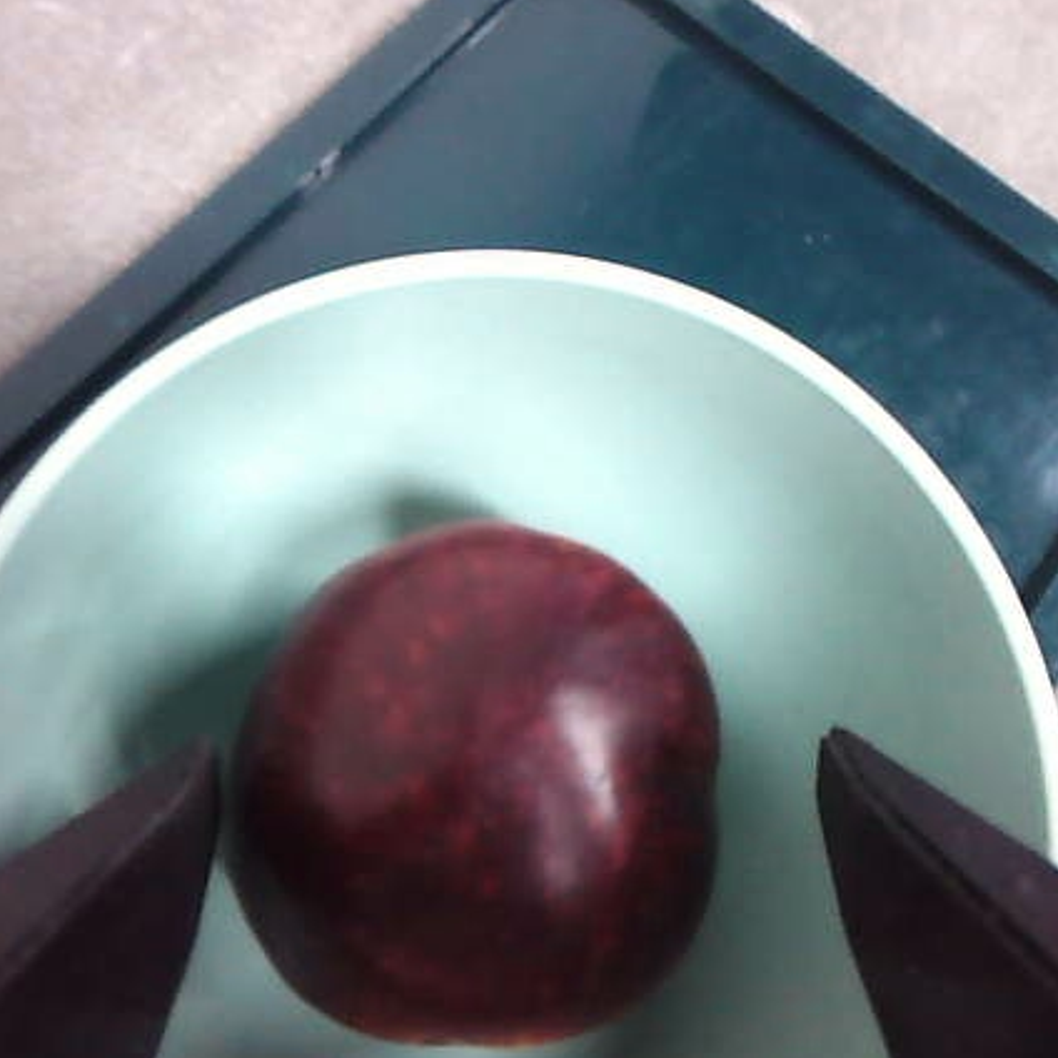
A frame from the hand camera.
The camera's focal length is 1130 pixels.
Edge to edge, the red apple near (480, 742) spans 5 centimeters.
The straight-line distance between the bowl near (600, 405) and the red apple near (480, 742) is 6 centimeters.
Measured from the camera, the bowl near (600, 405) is 16 centimeters away.
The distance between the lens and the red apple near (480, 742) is 12 centimeters.
